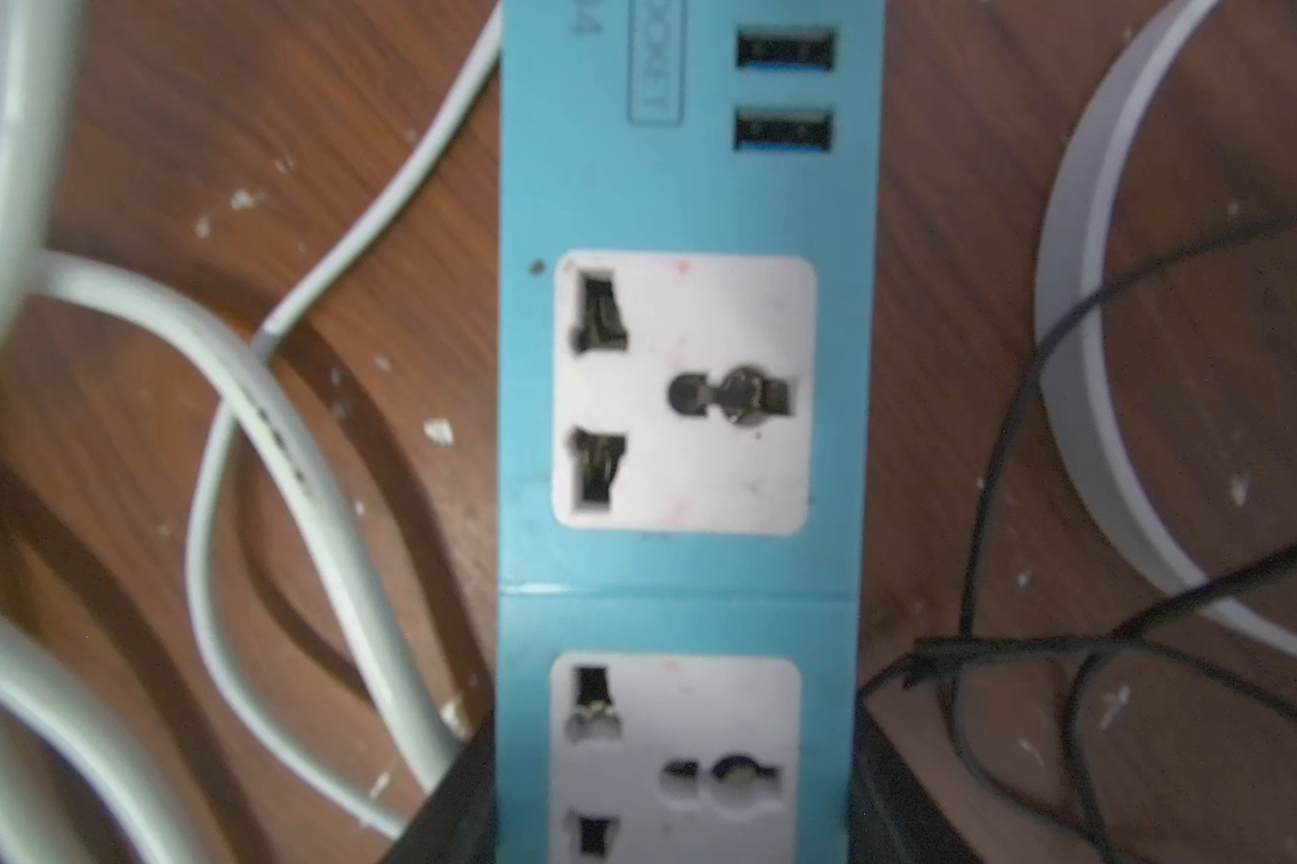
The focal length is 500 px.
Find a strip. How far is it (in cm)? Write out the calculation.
Position in the image: (689, 202)
Endpoints: (499, 415), (867, 419)
Apparent span = sqrt((867 - 499)^2 + (419 - 415)^2) = 368 px
Real span ≈ 4.5 cm
Depth = focal length * real span / apparent span = 500 * 4.5 / 368 = 6.1 cm
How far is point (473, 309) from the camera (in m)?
0.093
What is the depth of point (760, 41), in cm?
6.1
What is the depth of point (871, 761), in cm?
6.4
